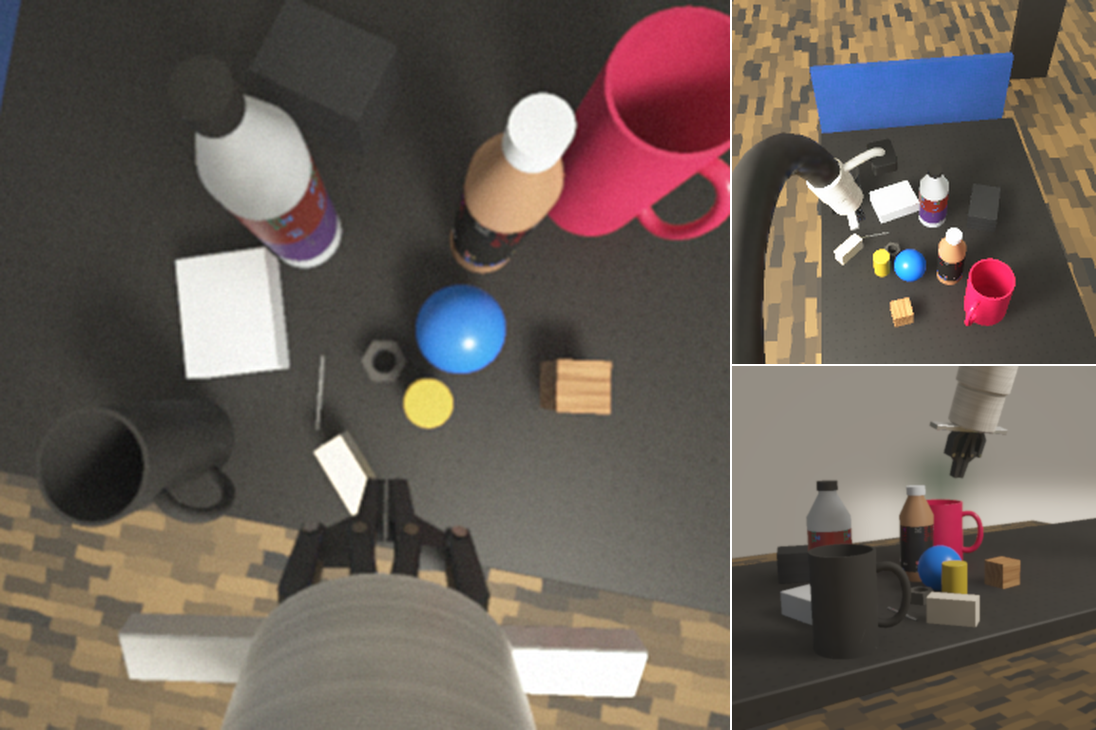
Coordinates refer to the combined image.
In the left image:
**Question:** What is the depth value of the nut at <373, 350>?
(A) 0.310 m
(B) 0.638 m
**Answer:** A

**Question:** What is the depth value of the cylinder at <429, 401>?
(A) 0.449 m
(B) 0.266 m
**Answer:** B

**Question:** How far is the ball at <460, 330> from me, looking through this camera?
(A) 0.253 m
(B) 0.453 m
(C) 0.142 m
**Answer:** A

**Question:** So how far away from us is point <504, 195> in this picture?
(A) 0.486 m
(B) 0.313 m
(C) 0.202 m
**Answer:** C

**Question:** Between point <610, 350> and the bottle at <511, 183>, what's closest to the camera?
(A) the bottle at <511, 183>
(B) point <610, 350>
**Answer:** A

